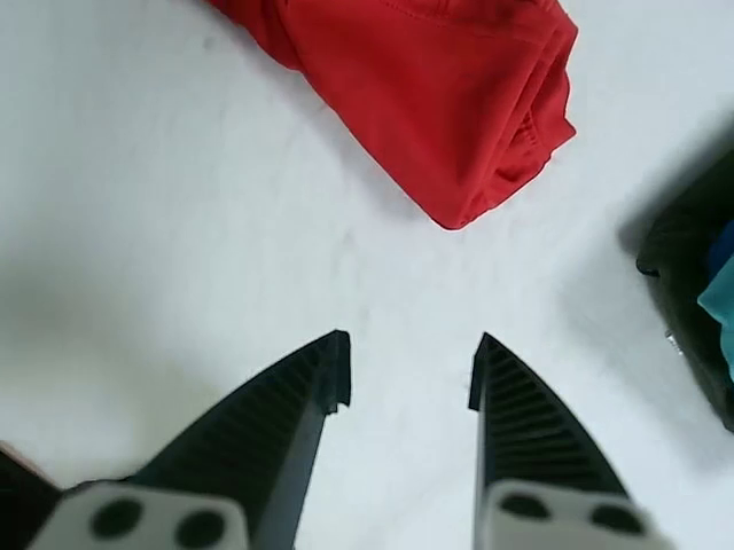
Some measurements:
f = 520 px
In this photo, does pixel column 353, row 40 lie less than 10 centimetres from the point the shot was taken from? no
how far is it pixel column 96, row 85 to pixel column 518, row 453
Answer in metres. 0.240 metres
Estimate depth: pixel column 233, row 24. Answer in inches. 9.3 inches
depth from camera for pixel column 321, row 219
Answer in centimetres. 25.6 centimetres
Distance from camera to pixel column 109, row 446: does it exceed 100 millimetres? yes
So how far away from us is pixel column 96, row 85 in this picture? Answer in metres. 0.234 metres
